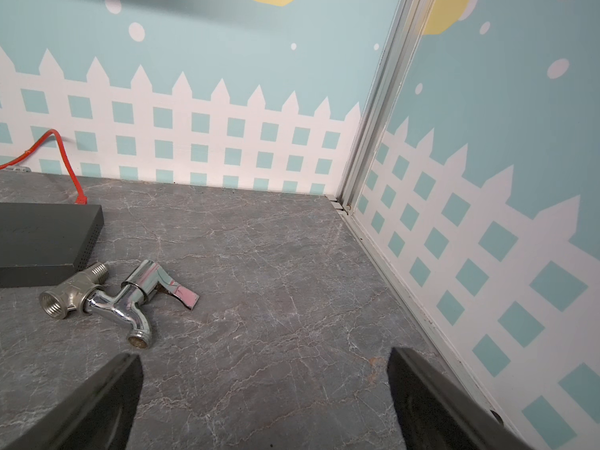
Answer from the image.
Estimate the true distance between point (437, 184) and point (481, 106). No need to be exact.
Roughly 10 cm.

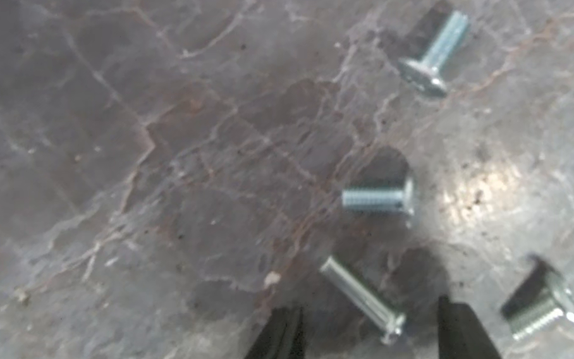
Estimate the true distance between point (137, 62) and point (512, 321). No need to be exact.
Roughly 10 cm.

